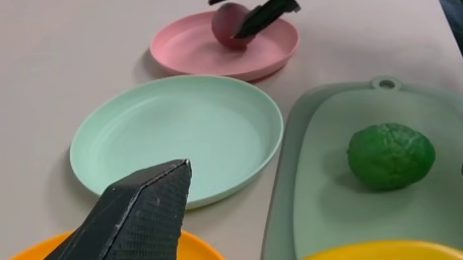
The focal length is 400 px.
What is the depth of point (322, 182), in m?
0.34
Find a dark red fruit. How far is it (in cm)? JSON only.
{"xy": [233, 25], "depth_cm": 49.7}
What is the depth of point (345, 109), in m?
0.42
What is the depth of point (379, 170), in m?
0.31
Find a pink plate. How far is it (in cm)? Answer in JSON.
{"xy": [181, 51], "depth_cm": 52.4}
